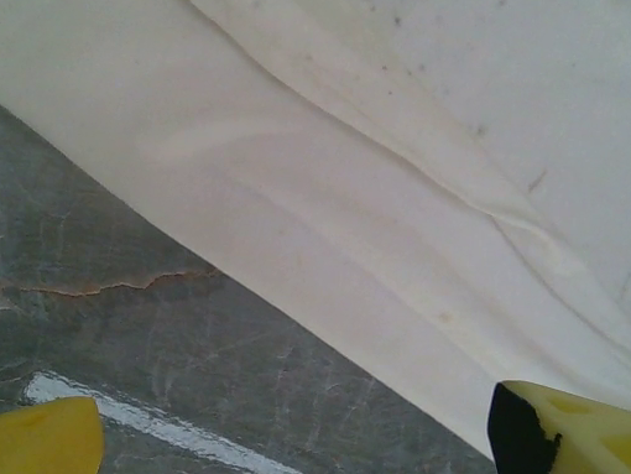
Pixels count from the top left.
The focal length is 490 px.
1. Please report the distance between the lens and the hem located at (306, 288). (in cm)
19.2 centimeters
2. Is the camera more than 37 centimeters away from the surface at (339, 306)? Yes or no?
no
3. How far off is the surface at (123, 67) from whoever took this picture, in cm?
15.3 centimeters
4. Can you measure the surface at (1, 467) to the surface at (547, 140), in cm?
23.6 centimeters
